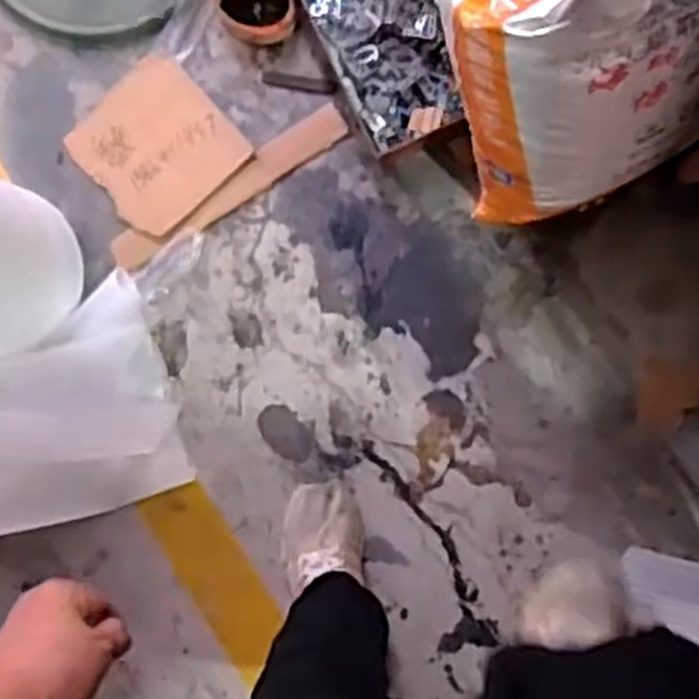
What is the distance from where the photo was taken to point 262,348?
140.9 centimetres

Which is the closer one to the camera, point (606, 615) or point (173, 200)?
point (606, 615)

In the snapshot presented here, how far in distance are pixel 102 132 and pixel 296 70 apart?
12.18 inches

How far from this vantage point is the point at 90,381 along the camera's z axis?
1.35 m

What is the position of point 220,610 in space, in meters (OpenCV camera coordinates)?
(-0.190, 0.379, 1.410)

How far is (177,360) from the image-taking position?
1.41m

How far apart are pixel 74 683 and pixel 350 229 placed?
36.06 inches

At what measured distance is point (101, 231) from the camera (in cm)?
140.3

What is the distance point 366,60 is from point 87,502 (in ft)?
2.52

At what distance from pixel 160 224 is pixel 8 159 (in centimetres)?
26.3

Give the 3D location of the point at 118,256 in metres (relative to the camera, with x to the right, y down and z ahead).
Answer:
(-0.350, -0.142, 1.403)

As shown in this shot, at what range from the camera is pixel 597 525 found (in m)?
1.35

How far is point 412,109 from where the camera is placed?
1.35 m

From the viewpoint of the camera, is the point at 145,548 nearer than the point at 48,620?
No

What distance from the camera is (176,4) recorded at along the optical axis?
139.1 centimetres

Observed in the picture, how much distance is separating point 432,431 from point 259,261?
0.36 m

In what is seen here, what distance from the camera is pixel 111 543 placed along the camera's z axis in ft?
4.66

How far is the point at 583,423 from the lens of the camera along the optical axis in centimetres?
136.6

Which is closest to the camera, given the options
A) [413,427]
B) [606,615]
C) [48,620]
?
[48,620]

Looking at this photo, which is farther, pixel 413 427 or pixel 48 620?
pixel 413 427

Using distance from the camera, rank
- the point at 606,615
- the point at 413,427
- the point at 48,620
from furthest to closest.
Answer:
the point at 413,427, the point at 606,615, the point at 48,620

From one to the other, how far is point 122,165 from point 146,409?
36.6 cm

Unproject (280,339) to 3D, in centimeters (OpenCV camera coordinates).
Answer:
(-10.4, -1.6, 140.6)
